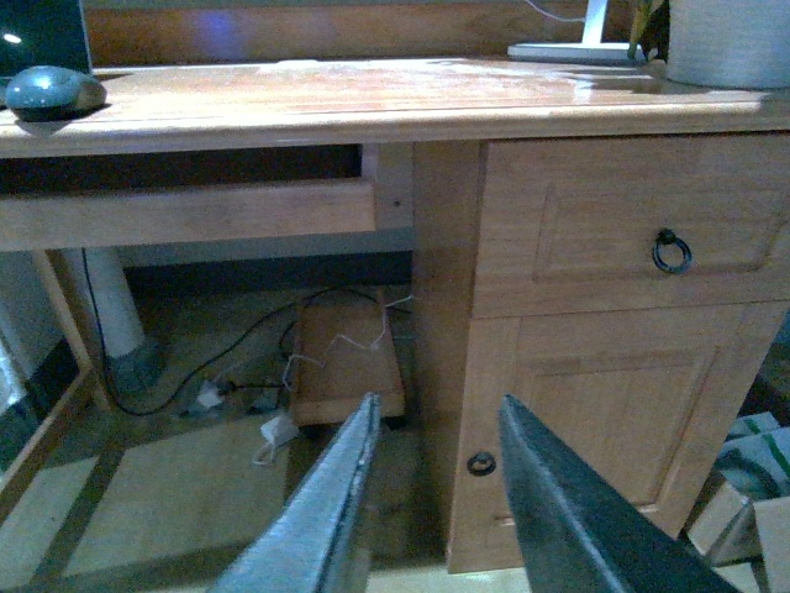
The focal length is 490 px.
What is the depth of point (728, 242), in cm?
51.6
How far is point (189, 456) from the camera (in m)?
1.050
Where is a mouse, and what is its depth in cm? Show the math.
Location: (51, 89)
Endpoints: (56, 67), (56, 120)
Apparent size = 120 - 67 = 53 px
True size ~ 4.4 cm
Distance from the camera = focal length * true size / apparent size = 490 * 4.4 / 53 = 40.7 cm
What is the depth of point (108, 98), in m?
0.523
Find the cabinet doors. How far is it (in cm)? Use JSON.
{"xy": [616, 283], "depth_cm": 53.1}
